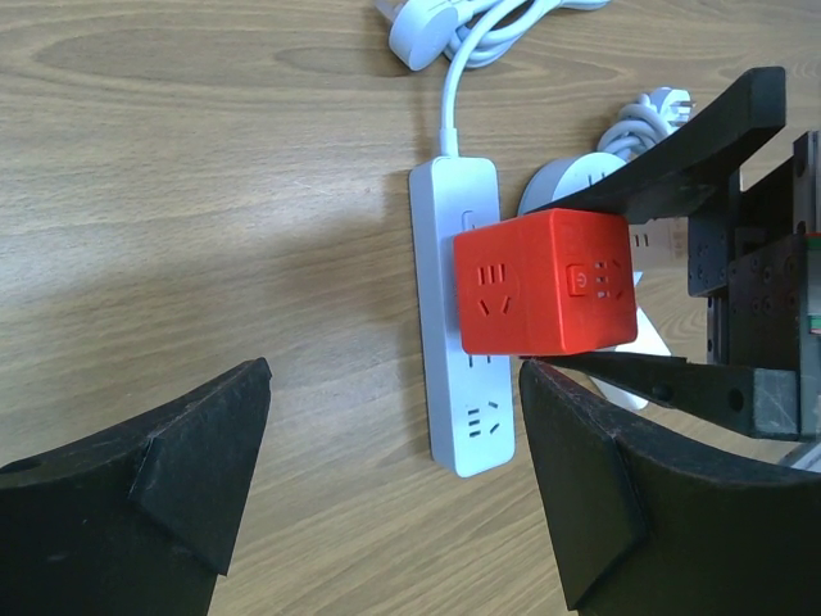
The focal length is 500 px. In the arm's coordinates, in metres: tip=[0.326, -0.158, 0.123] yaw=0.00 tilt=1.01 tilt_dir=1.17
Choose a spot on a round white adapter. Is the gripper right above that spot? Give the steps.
Round white adapter: pixel (566, 176)
Spot straight below the gripper: (282, 350)
Offset right in the picture ≈ 0.163 m
Offset up in the picture ≈ 0.099 m
Picture right, in the arm's axes = (cos(yaw), sin(yaw)) = (cos(0.00), sin(0.00)) = (1.000, 0.000)
Picture up, in the arm's axes = (-sin(yaw), cos(yaw)) = (0.000, 1.000)
Move = offset right × picture right + offset up × picture up = 0.163 × (1.000, 0.000) + 0.099 × (0.000, 1.000) = (0.163, 0.099) m
Goal = tip + move = (0.326, -0.158) + (0.163, 0.099) = (0.489, -0.059) m
Distance to move = √(0.163² + 0.099²) = 0.191 m
Lined up (within 0.02 m)? 0.191 ≥ 0.02, so no
